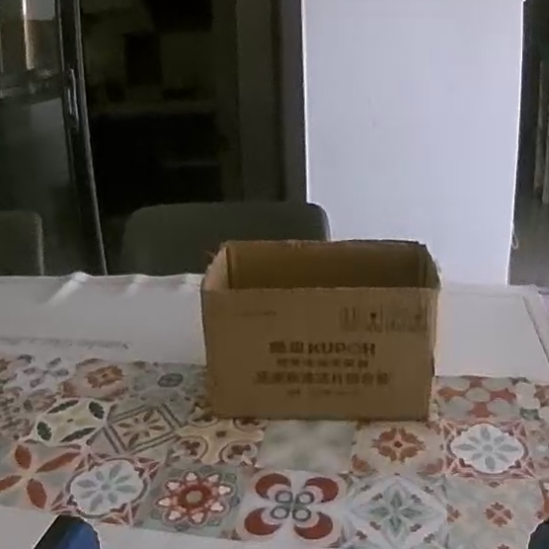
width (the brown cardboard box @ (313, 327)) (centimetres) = 22.6
